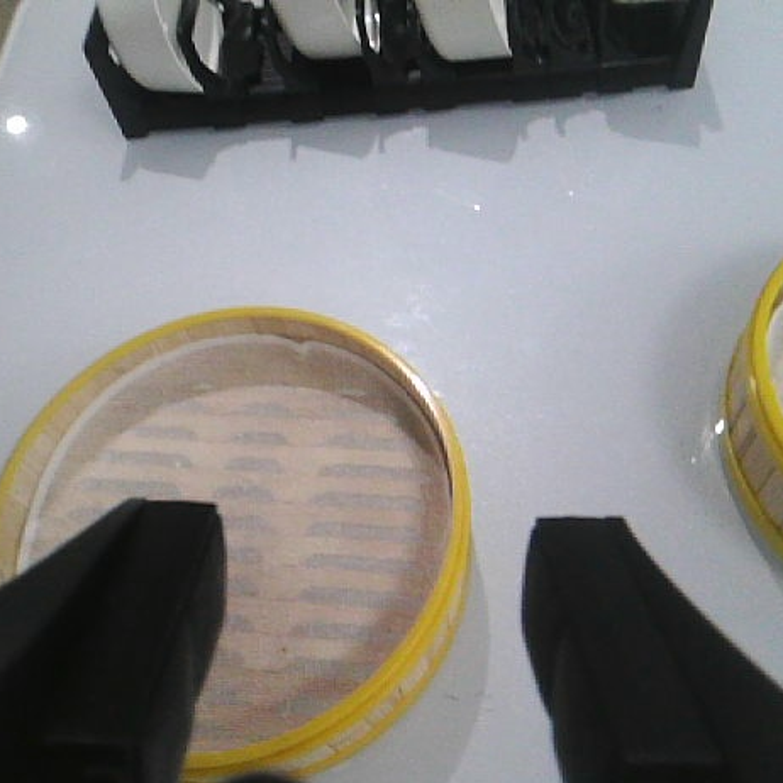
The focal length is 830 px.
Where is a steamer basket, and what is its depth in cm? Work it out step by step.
Pixel: (280, 416)
Edges: (83, 372), (421, 691)
Span in pixels = sqrt((421 - 83)^2 + (691 - 372)^2) = 465 px
Actual span: about 22.5 cm
Distance from the camera = focal length * actual span / span in pixels = 830 * 22.5 / 465 = 40.2 cm
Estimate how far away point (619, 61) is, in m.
0.55
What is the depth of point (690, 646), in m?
0.09
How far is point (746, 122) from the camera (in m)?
0.54
